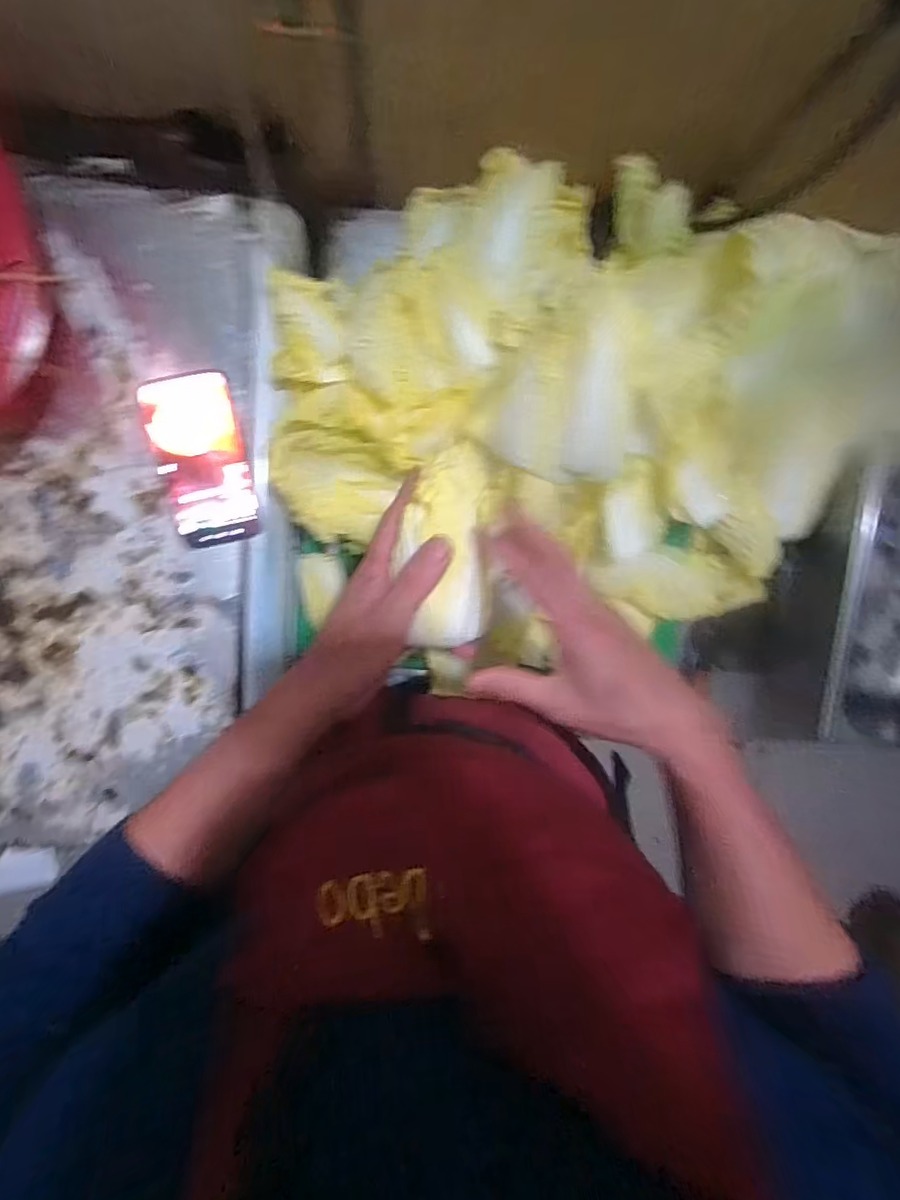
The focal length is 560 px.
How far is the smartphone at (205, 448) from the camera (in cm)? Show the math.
Opposite edges: (178, 373), (223, 543)
Real size parallel to the image plane: about 17.1 cm
Size in pixels = sqrt((223 - 178)^2 + (543 - 373)^2) = 176 px
Distance = focal length * real size / size in pixels = 560 * 17.1 / 176 = 54.4 cm
